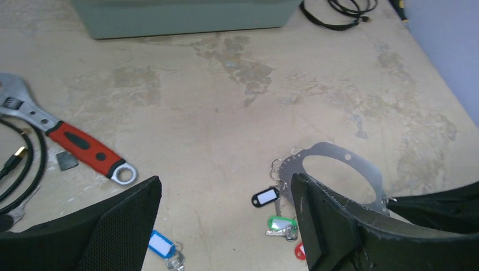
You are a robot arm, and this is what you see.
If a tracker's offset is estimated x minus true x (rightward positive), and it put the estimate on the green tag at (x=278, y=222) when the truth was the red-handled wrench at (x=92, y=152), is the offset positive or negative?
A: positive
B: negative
A
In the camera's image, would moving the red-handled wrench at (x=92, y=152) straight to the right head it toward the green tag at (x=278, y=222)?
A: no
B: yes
B
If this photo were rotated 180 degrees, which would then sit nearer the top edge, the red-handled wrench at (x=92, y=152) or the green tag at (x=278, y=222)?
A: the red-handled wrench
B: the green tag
B
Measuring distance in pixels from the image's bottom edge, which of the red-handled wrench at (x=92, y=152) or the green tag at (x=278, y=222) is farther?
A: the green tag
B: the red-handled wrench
B
